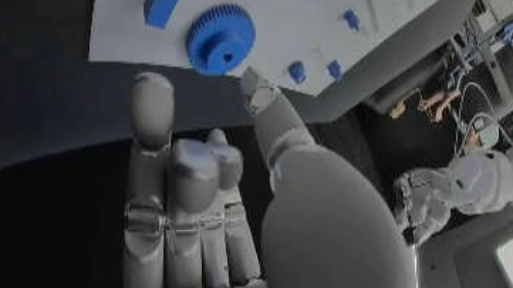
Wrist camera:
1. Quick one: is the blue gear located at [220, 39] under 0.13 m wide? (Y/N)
Y
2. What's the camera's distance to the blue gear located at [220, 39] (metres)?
0.128 m
